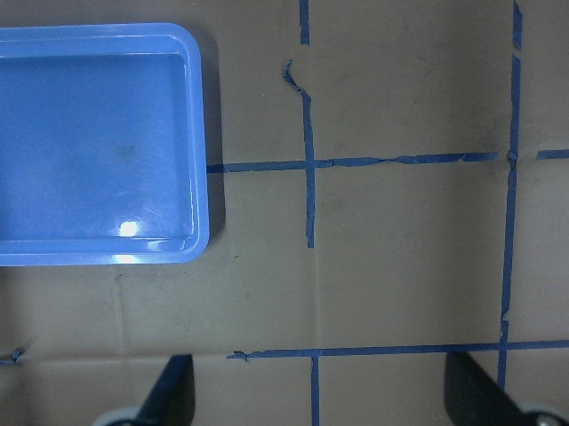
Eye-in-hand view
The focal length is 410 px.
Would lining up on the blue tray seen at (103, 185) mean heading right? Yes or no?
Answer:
No
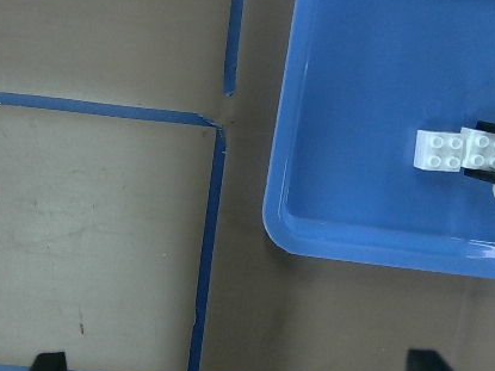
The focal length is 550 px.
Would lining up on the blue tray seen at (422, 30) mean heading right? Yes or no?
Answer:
Yes
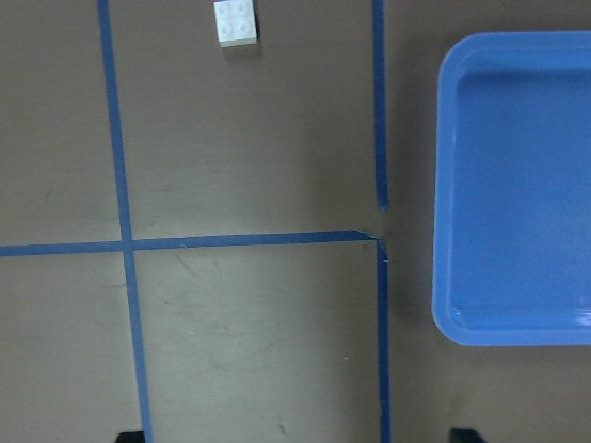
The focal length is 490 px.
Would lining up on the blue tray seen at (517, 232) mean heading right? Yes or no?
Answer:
Yes
